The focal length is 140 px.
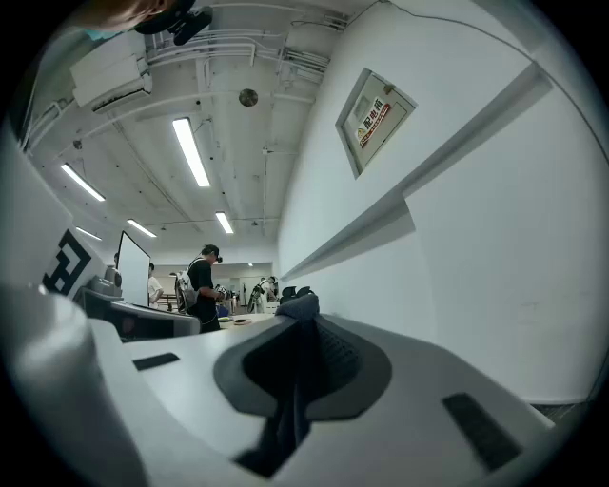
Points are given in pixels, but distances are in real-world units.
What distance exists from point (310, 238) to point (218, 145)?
2114 millimetres

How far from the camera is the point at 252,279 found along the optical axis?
4527 mm

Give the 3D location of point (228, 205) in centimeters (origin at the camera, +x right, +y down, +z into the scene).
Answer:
(-210.5, -98.6, 349.5)

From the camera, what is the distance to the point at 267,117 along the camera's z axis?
1605 millimetres

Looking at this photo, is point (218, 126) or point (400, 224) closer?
point (400, 224)

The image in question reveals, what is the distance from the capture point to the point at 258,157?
2275mm

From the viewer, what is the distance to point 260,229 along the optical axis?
15.265ft

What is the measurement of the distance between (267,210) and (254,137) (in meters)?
1.93

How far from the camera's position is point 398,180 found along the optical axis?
0.48 meters

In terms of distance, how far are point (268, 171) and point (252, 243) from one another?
2.97 m

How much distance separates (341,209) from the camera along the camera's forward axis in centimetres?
91.0

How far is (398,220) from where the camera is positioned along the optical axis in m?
0.67

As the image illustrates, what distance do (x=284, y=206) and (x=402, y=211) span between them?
2.80 m

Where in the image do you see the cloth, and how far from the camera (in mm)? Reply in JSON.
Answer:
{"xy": [299, 307], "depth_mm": 101}

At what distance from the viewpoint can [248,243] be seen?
4735 millimetres

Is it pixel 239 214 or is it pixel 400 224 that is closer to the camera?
pixel 400 224

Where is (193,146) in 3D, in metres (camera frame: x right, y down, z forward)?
(-1.465, -1.233, 1.350)

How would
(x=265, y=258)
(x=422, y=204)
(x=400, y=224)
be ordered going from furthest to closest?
(x=265, y=258), (x=400, y=224), (x=422, y=204)
